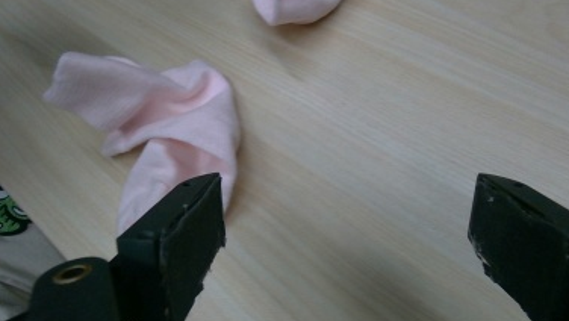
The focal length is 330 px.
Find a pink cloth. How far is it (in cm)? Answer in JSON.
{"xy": [286, 6], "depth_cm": 17.1}
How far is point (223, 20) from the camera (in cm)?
21.4
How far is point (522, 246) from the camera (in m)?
0.07
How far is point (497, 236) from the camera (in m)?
0.08
